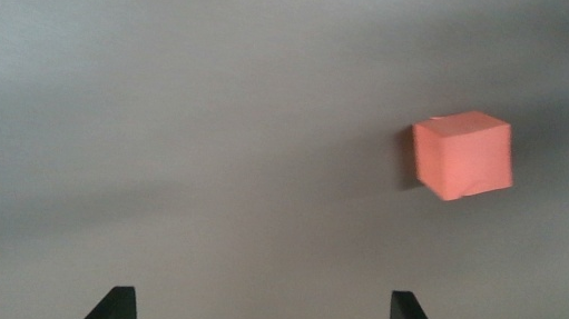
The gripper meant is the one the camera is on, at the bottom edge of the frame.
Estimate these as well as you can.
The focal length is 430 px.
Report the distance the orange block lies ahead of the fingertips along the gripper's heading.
Roughly 207 millimeters ahead of the tips.

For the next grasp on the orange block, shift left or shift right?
Hmm, right.

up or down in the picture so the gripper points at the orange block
The answer is up.

